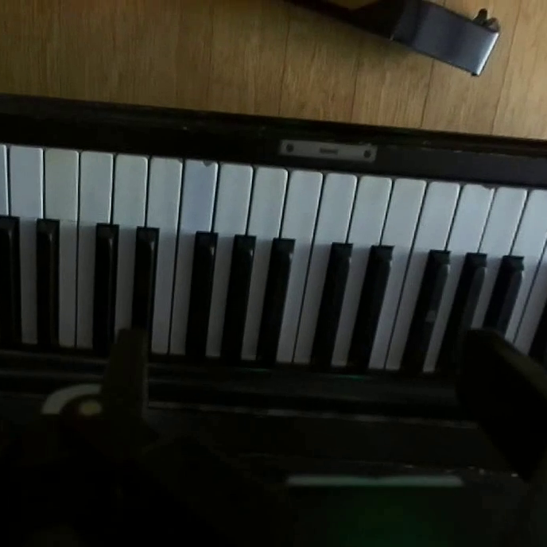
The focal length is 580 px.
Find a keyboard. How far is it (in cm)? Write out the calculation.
Position in the image: (29, 223)
Edge pixels: (176, 360), (197, 113)
Size in the image = sqrt((197 - 176)^2 + (360 - 113)^2) = 248 px
True size ≈ 18.5 cm
Distance from the camera = focal length * true size / size in the image = 580 * 18.5 / 248 = 43.3 cm
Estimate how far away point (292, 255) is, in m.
0.41
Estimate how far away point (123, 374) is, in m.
0.13
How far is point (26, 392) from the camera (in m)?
0.42
